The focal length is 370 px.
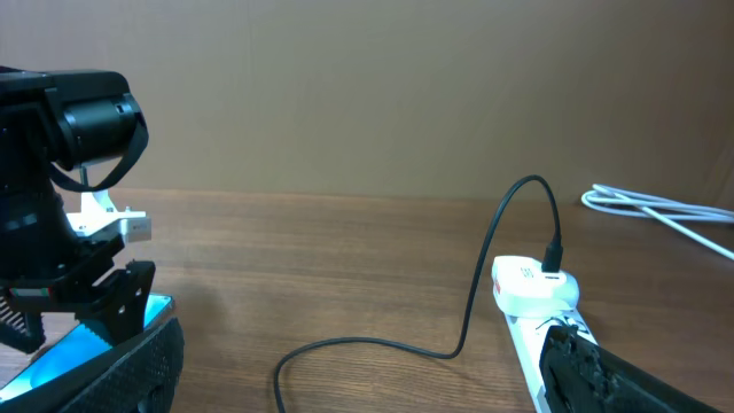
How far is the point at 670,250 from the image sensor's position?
19.24 inches

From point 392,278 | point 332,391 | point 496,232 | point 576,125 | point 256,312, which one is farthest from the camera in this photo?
point 576,125

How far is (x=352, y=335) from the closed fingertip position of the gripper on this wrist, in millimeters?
270

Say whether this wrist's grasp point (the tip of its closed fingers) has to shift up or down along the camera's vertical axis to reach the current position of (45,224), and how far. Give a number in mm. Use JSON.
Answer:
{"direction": "up", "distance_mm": 22}

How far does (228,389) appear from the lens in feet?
0.965

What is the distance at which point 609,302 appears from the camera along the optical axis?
0.394m

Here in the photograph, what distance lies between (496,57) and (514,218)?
0.241 metres

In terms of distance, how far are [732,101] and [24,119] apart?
0.826m

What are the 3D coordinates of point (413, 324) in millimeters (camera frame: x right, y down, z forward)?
(49, 116, 363)

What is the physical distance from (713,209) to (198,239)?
777mm

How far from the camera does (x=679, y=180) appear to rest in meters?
0.599

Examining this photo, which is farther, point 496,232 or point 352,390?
point 496,232

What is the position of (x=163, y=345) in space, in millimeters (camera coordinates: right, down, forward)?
(-46, 32, 85)

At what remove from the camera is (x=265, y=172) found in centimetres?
64.7

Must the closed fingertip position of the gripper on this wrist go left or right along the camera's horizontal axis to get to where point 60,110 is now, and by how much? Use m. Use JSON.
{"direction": "left", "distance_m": 0.208}

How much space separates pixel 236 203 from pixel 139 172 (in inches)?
8.18

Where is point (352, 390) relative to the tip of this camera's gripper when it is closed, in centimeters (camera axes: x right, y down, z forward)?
(-0.8, 11.2, 20.0)

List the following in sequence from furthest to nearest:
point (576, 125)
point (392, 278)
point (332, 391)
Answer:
point (576, 125) → point (392, 278) → point (332, 391)

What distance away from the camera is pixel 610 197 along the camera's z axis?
59.7cm

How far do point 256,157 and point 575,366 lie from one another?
2.010 feet

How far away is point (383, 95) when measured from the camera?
575mm

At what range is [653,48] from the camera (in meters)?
0.517

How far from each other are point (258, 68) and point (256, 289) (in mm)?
346

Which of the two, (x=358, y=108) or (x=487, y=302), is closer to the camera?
(x=487, y=302)

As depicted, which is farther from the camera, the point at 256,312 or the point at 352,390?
the point at 256,312

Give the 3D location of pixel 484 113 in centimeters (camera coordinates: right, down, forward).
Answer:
(18.8, -14.3, 57.5)

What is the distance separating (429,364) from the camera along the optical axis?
12.57 inches
